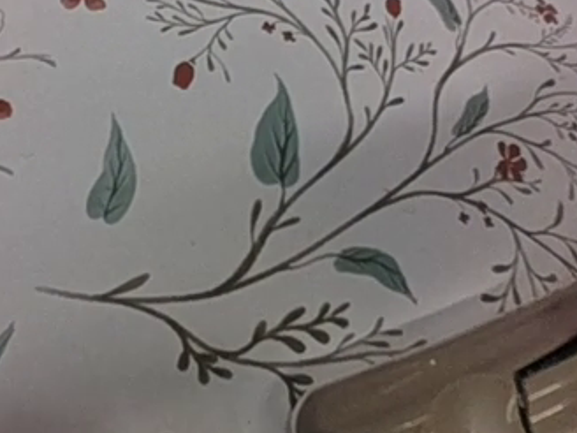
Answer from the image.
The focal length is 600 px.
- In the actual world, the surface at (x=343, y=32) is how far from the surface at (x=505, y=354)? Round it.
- Around 11cm
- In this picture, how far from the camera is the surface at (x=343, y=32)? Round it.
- Around 18cm
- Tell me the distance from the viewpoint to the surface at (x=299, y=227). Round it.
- Around 16cm
